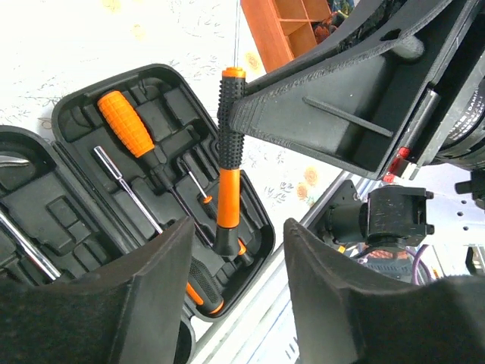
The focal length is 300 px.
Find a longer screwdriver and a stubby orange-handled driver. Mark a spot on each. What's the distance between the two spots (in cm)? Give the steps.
Longer screwdriver: pixel (118, 113), depth ≈ 26.6 cm
Stubby orange-handled driver: pixel (233, 83), depth ≈ 12.7 cm
Difference across the image ≈ 11.2 cm
Depth difference = 26.6 - 12.7 = 13.9 cm
Distance = sqrt(difference across the image^2 + depth difference^2) = sqrt(11.2^2 + 13.9^2) = 17.9 cm
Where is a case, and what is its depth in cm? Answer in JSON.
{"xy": [63, 199], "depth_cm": 23.1}
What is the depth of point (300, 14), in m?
0.472
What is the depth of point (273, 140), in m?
0.135
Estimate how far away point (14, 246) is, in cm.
20.8
